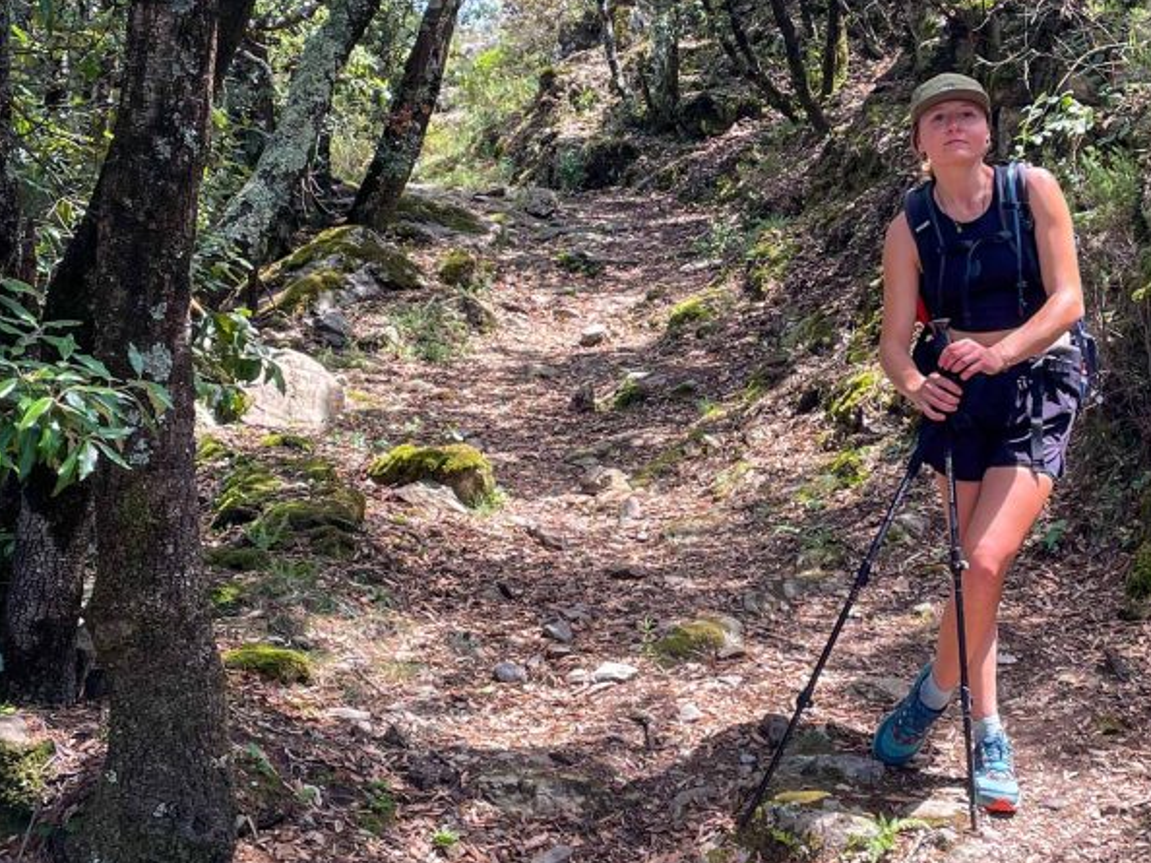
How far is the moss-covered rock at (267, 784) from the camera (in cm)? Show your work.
Edge pixels: (234, 748), (286, 822)
Actual size ≈ 28.9 cm
Size in pixels = √((286 − 234)² + (822 − 748)²) = 90 px
Focal length ≈ 1330 px
Distance = focal length × actual size ÷ size in pixels = 1330 × 28.9 ÷ 90 = 427.1 cm
